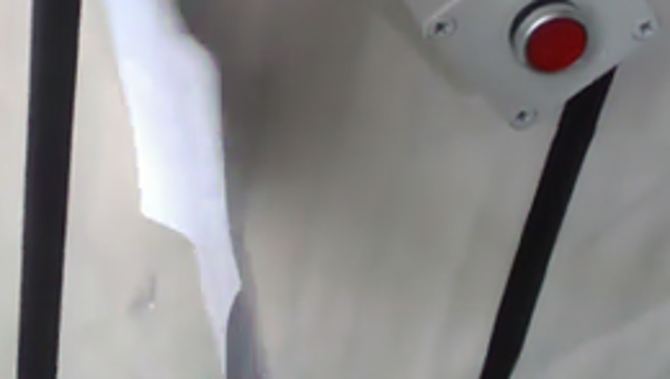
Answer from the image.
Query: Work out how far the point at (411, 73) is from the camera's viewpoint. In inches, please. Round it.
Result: 22 inches
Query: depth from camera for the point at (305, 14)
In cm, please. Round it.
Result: 53 centimetres
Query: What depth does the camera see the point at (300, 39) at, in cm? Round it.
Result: 54 centimetres
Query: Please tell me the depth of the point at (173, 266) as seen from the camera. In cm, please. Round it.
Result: 61 centimetres
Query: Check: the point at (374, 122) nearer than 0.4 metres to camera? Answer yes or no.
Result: no
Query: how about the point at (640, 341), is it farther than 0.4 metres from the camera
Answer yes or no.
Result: yes
